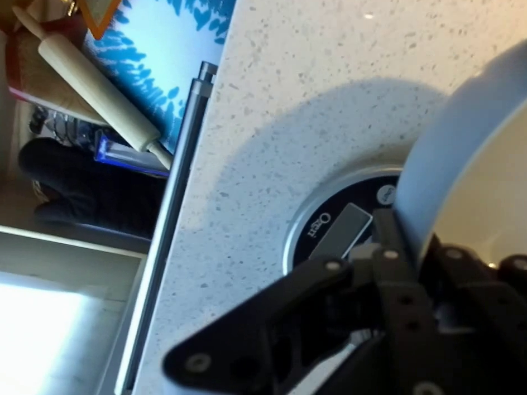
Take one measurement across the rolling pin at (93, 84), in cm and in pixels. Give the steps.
Real size ≈ 6.0 cm
Endpoints: (81, 97), (103, 75)
Size in the image = sqrt((103 - 81)^2 + (97 - 75)^2) = 31 px
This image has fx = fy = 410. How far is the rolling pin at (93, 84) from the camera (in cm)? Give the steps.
Depth = focal length * real size / size in the image = 410 * 6.0 / 31 = 79.4 cm
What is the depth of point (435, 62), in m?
0.280
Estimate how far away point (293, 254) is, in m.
0.295
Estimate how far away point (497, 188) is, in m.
0.192
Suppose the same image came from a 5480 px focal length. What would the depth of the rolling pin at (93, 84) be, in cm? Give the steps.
Depth = focal length * real size / size in the image = 5480 * 6.0 / 31 = 1060.6 cm
